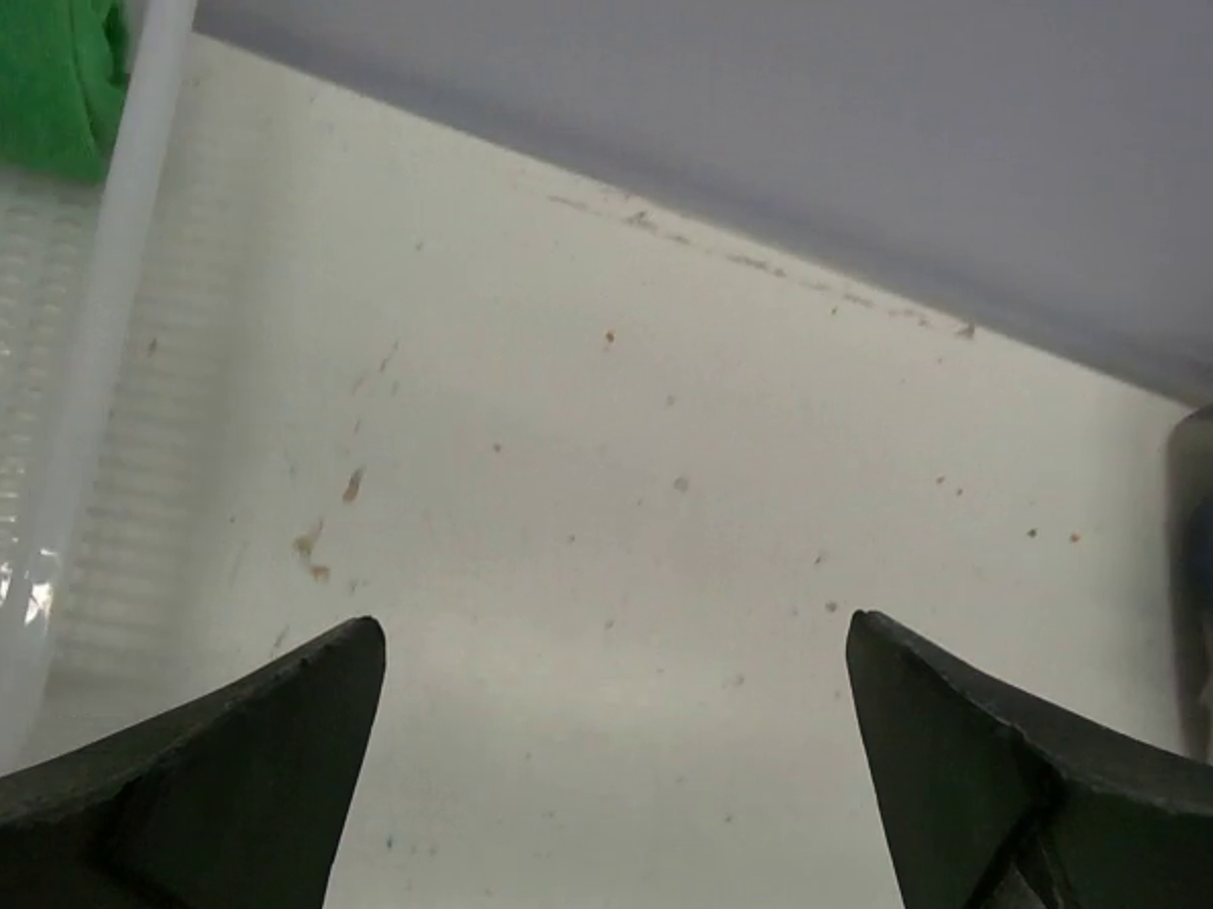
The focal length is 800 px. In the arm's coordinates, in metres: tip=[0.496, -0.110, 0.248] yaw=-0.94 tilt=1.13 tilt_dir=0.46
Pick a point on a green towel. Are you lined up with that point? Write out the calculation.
Green towel: pixel (62, 49)
Where the gripper would land, going straight down: (456, 672)
Error right in the picture ≈ -0.167 m
Error up in the picture ≈ 0.220 m
Picture right, in the arm's axes = (cos(yaw), sin(yaw)) = (cos(-0.94), sin(-0.94)) = (0.590, -0.808)
Picture up, in the arm's axes = (-sin(yaw), cos(yaw)) = (0.808, 0.590)
Move = error right × picture right + error up × picture up = -0.167 × (0.590, -0.808) + 0.220 × (0.808, 0.590) = (0.079, 0.265) m
Goal = tip + move = (0.496, -0.110) + (0.079, 0.265) = (0.575, 0.155) m
Distance to move = √(0.079² + 0.265²) = 0.277 m
Lined up (within 0.02 m)? 0.277 ≥ 0.02, so no
